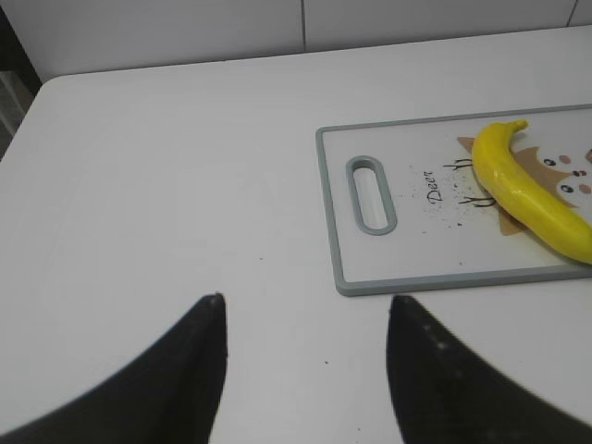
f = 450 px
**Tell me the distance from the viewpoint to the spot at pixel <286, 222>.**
45.8 centimeters, roughly.

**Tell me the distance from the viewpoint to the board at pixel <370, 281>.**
39.7 centimeters, roughly.

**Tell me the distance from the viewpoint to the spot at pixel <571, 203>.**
44.8 centimeters, roughly.

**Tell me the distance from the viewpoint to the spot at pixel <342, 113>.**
57.4 centimeters, roughly.

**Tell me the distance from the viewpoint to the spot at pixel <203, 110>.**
59.6 centimeters, roughly.

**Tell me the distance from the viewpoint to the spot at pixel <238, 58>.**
68.4 centimeters, roughly.

